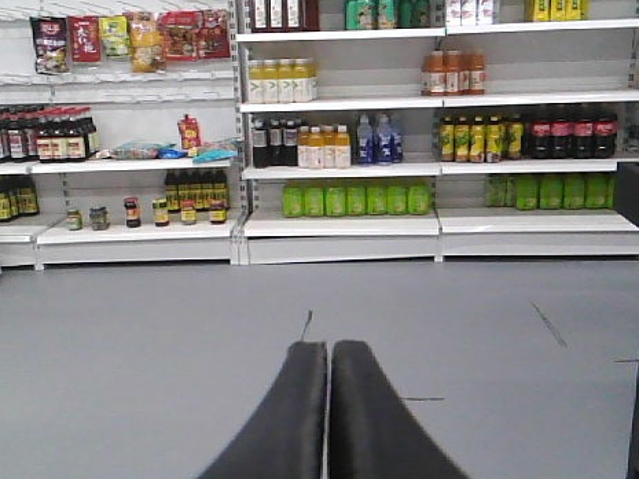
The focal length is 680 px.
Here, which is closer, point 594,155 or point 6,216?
point 594,155

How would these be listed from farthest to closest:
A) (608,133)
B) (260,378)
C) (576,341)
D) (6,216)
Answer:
1. (6,216)
2. (608,133)
3. (576,341)
4. (260,378)

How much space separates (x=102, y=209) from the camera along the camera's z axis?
3106 millimetres

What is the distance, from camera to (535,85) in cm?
311.1

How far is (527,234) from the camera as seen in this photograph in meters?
2.957

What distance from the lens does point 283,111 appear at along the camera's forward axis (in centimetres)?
313.1

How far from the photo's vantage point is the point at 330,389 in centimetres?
9.9

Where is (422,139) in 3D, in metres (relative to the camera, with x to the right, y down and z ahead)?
(0.493, -0.483, 3.258)

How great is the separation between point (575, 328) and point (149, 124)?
7.059 feet

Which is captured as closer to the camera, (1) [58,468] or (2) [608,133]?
(1) [58,468]

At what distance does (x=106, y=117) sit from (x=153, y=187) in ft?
1.316

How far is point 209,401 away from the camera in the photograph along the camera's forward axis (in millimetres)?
1949

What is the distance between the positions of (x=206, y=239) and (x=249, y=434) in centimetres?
300.5

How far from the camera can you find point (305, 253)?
3053mm

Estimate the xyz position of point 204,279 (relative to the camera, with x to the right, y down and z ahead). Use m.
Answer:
(-0.496, 0.171, 2.916)

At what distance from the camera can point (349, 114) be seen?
3134 mm

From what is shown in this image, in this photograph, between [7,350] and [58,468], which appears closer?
[58,468]

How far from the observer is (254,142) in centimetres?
306.9

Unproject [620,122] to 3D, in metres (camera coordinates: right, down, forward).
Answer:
(1.394, -0.543, 3.144)

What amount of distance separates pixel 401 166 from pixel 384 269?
0.468 meters

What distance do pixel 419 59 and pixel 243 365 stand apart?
1720mm

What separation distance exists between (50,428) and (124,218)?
1605mm

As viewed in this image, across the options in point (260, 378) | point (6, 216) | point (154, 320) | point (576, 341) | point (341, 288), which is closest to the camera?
point (260, 378)
